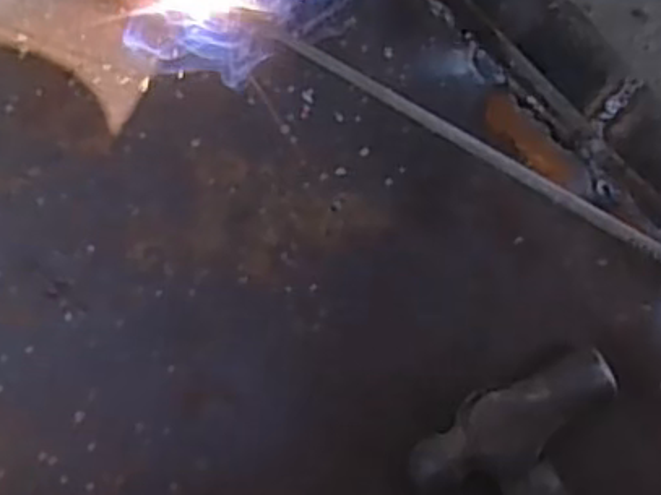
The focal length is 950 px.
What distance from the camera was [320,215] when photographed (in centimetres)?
39.4

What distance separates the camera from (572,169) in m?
0.402

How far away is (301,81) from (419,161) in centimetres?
5.9

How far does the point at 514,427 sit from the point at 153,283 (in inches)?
6.17

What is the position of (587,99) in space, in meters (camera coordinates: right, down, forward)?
(0.118, -0.068, 0.424)

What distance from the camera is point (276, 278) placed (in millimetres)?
394

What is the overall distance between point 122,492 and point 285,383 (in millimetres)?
77

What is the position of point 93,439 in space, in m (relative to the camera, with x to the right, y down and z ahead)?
(-0.093, 0.076, 0.394)

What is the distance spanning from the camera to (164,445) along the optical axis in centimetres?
39.4

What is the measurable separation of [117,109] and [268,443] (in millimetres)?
149

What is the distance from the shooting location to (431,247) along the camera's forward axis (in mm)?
398

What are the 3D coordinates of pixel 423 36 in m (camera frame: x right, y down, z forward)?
(0.040, -0.089, 0.396)

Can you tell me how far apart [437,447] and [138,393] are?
0.122m

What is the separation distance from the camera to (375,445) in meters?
0.398

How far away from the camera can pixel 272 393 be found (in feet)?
1.299

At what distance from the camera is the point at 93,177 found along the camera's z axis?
0.391m

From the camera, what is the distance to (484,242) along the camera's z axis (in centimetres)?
39.8

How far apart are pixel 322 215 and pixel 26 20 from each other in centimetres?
13.9
